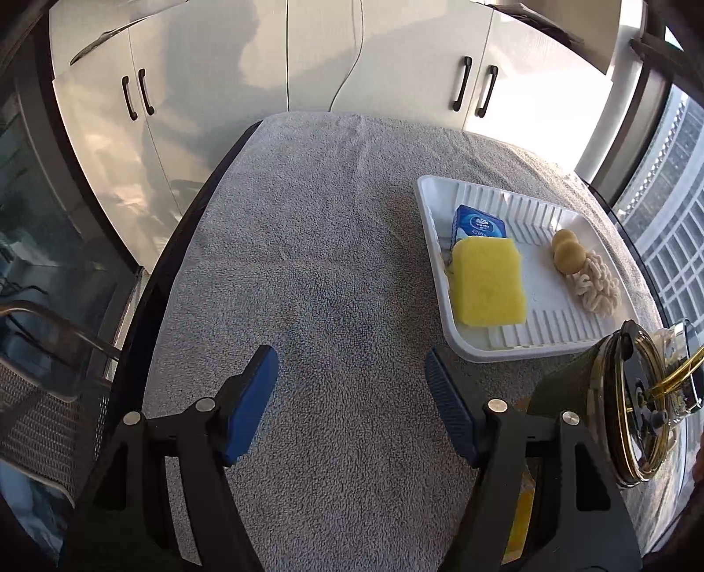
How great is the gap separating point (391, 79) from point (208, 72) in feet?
1.246

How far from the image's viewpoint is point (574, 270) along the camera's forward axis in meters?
0.219

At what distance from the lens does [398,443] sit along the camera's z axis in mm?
146

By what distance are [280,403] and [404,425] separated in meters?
0.080

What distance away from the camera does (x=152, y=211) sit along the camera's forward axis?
70.1cm

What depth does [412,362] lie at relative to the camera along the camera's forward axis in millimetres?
176

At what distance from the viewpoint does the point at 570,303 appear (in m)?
0.215

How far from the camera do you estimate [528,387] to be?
168mm

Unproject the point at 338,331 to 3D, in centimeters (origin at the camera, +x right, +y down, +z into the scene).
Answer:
(-0.8, 3.5, 19.0)

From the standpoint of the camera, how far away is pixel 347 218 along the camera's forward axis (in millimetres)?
254

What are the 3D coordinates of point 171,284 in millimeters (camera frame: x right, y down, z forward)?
(-157, 2, 203)

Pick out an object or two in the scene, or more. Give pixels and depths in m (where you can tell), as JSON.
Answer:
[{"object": "grey terry towel", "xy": [335, 247], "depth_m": 0.233}, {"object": "white ribbed tray", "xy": [519, 348]}, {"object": "yellow sponge", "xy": [489, 282], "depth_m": 0.173}, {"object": "blue tissue pack", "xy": [480, 222], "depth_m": 0.226}]

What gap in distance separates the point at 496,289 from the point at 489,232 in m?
0.074

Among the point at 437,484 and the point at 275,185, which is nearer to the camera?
the point at 437,484

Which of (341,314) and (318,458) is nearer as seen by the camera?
(318,458)

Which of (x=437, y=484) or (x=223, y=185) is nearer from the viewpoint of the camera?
(x=437, y=484)

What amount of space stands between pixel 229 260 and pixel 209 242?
3.4 cm

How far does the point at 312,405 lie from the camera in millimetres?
157
